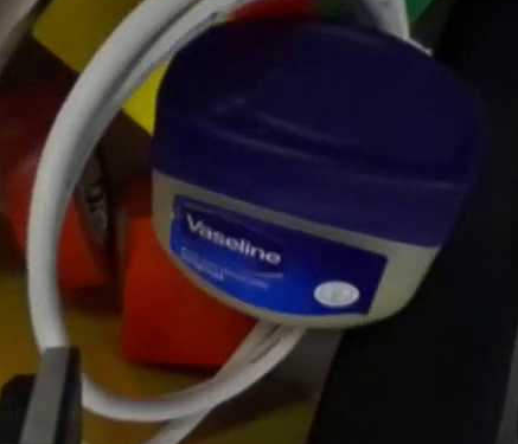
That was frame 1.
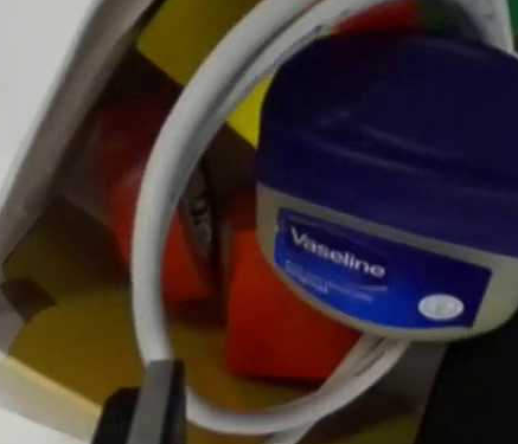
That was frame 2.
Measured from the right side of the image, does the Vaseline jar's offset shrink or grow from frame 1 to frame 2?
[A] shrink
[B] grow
[A] shrink
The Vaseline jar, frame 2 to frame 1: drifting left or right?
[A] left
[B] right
[A] left
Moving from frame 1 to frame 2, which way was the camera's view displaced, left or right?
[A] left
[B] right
[A] left
